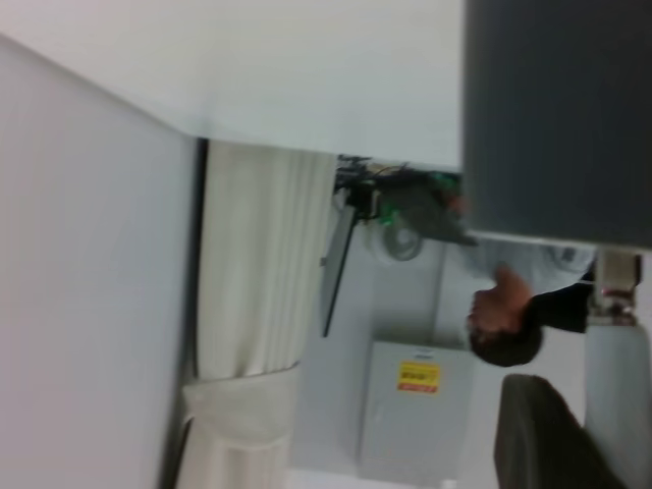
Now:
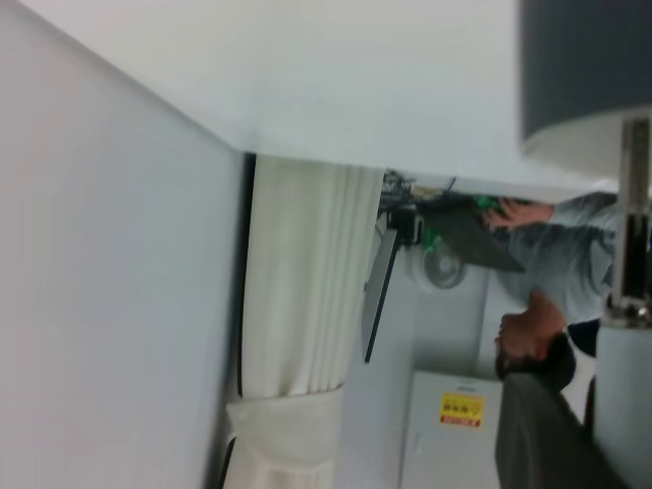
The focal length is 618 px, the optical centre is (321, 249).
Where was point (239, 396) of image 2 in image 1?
[195, 378]
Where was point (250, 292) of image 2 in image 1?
[205, 277]
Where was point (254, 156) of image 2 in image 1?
[206, 141]
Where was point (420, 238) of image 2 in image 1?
[378, 213]
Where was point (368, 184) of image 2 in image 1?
[322, 169]
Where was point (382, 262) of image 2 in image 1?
[340, 237]
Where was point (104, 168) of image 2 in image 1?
[49, 167]
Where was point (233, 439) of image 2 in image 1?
[190, 420]
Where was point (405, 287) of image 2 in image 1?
[365, 260]
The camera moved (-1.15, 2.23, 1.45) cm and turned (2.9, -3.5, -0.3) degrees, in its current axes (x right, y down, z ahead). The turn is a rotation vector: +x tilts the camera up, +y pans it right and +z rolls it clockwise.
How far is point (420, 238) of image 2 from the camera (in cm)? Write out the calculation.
Match in image 1: (378, 213)
Lens distortion: small
Corrected for the turn = (378, 213) rotated by (-2.9, 3.5, 0.3) degrees = (416, 245)
Disparity in y = 245 - 238 = 7 px, too small to triangulate
Estimated depth ≈ 242.2 cm
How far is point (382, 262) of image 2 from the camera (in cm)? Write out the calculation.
Match in image 1: (340, 237)
Lens distortion: small
Corrected for the turn = (340, 237) rotated by (-2.9, 3.5, 0.3) degrees = (378, 269)
Disparity in y = 269 - 262 = 7 px, too small to triangulate
Estimated depth ≈ 209.5 cm
